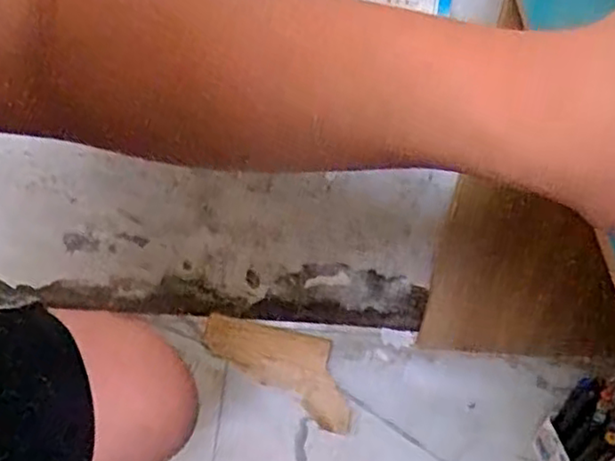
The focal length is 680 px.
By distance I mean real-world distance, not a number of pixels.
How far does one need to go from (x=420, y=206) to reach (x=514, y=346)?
0.290m

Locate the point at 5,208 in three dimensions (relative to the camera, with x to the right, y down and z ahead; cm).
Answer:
(-40.0, -2.9, 89.3)

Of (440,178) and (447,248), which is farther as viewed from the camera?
(447,248)

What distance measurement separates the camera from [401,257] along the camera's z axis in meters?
0.921

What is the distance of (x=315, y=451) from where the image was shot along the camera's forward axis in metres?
0.911

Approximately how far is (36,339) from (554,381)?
2.350 ft

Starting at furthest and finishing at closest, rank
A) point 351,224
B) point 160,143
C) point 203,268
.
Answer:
point 203,268 → point 351,224 → point 160,143

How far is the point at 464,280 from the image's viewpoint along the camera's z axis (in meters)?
0.935

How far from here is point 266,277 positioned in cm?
96.7

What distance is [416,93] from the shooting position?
260 mm

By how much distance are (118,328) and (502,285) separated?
540 millimetres

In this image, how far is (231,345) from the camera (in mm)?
994

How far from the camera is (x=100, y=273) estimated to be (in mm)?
979

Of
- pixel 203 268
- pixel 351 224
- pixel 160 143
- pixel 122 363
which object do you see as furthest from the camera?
pixel 203 268

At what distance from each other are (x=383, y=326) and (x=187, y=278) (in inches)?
11.92

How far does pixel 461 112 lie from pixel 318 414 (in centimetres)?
76.2

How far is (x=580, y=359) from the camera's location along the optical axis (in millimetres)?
946

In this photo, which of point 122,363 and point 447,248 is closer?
point 122,363

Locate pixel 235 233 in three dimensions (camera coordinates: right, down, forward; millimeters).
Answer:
(-96, 4, 901)

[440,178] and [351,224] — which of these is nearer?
[440,178]

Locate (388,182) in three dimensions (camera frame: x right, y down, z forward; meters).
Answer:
(0.094, -0.055, 0.788)

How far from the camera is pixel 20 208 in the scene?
89.0cm

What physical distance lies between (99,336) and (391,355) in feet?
1.744
